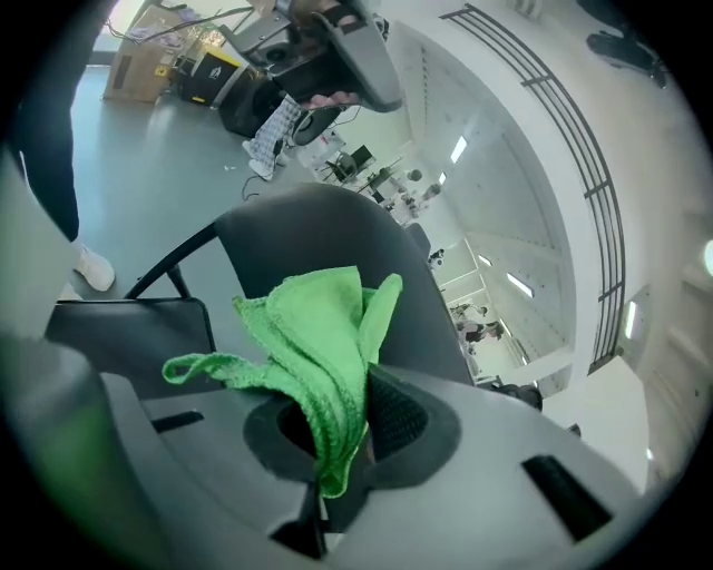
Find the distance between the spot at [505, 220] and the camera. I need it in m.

2.6

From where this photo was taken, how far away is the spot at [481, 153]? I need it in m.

2.0

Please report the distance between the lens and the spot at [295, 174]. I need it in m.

1.6

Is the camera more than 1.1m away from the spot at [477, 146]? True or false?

True

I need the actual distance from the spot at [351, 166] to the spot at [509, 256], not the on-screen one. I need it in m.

4.1

